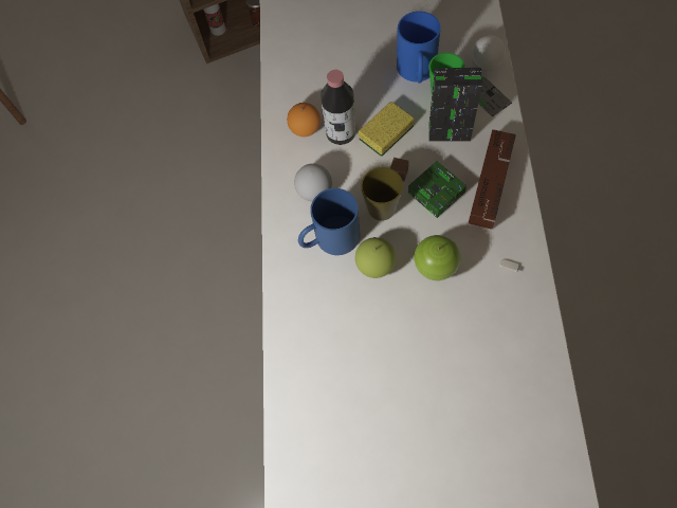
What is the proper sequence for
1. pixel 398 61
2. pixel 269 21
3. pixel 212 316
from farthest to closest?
1. pixel 212 316
2. pixel 269 21
3. pixel 398 61

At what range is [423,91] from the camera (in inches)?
54.73

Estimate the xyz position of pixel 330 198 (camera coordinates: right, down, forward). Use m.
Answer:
(-0.014, -0.100, 1.217)

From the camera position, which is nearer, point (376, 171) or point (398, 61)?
point (376, 171)

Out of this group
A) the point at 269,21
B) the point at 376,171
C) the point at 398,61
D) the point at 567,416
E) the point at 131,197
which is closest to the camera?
the point at 567,416

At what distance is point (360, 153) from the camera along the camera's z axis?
1.34 meters

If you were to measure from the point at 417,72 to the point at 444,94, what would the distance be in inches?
7.51

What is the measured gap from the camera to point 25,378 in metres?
2.13

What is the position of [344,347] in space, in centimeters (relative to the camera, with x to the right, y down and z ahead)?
(1.0, 16.3, 118.2)

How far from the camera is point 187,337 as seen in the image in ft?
7.07

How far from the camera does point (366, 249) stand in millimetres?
1184

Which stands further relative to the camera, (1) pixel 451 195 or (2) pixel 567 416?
(1) pixel 451 195

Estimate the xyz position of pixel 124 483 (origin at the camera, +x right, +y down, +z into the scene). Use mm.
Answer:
(-628, 671, 1986)

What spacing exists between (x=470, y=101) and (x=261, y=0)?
1.918 ft

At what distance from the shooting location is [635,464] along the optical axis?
6.306 ft

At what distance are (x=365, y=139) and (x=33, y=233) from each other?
151.0cm

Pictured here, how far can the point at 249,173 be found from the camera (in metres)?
2.39

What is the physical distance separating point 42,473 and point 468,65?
5.459ft

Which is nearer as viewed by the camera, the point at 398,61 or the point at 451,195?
the point at 451,195

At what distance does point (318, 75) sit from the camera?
4.667ft

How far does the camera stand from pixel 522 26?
2.58 metres

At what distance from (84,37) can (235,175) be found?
91.8cm

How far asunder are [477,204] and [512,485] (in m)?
0.48
